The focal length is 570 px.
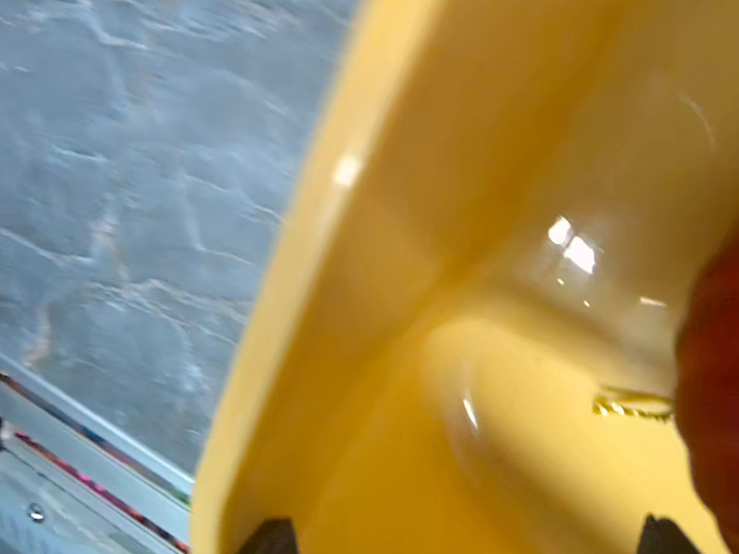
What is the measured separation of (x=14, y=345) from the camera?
0.842 feet

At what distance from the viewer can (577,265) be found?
111 mm

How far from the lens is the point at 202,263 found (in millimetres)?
178

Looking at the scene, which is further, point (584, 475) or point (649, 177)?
point (584, 475)

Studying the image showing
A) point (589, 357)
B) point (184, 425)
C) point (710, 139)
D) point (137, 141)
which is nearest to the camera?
point (710, 139)

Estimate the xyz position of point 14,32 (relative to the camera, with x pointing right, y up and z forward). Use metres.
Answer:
(-0.101, 0.067, 0.181)

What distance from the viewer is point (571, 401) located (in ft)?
0.401

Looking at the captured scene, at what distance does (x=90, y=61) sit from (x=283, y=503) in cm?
12.6

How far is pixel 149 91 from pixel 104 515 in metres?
0.189

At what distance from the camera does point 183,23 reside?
0.146m

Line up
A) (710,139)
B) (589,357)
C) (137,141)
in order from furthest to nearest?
(137,141), (589,357), (710,139)

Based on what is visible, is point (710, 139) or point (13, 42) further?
point (13, 42)

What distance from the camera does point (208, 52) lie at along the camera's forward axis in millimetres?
145

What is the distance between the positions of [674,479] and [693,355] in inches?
1.48

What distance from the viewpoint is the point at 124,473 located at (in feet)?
0.829

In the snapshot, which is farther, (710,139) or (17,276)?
(17,276)

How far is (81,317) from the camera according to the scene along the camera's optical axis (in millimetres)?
224

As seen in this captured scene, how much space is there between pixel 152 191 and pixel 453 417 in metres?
0.106

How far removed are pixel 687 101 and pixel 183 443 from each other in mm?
195

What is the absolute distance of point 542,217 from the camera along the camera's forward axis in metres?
0.111

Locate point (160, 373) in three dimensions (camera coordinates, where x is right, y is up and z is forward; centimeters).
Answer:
(-6.8, -2.9, 21.1)

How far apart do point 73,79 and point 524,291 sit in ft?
0.461

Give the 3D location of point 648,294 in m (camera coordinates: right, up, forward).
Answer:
(0.055, -0.003, 0.105)
